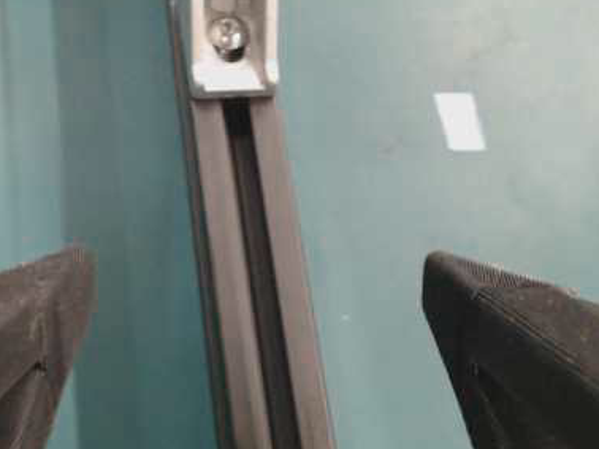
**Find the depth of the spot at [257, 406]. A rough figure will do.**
~19 cm.

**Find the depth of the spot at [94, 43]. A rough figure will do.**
~26 cm.

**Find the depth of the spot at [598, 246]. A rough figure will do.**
~26 cm.

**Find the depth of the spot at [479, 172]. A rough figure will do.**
~27 cm.

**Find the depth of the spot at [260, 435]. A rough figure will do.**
~19 cm.

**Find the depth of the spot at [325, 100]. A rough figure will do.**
~27 cm.

